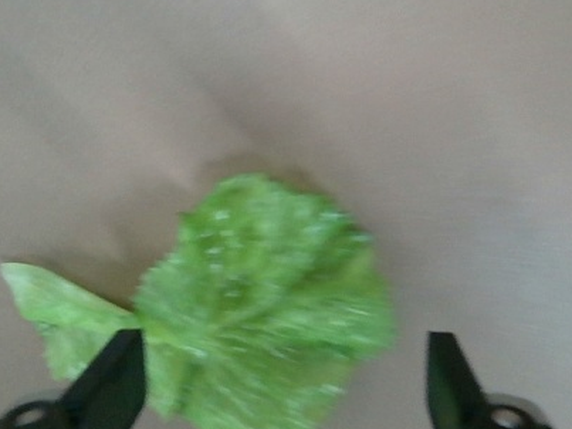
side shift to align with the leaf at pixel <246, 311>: Left by 2 cm
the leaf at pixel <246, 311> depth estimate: 24 cm
